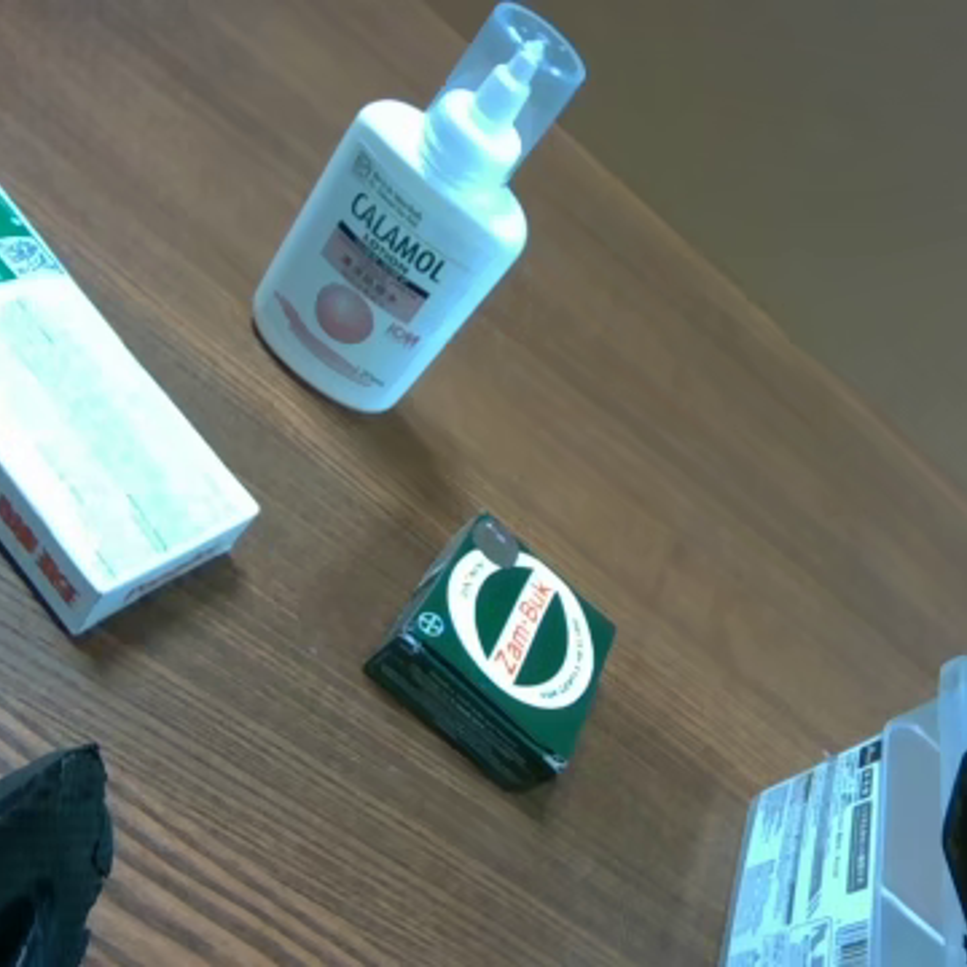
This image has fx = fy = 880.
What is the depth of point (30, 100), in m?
0.304
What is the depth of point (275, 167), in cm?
36.8
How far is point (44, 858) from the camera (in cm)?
8.3
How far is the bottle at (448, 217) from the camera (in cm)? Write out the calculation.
Physical size: about 6.1 cm
Endpoints: (340, 145), (513, 260)
Size in pixels = sqrt((513 - 340)^2 + (260 - 145)^2) = 208 px
Distance from the camera = focal length * physical size / size in pixels = 880 * 6.1 / 208 = 25.8 cm
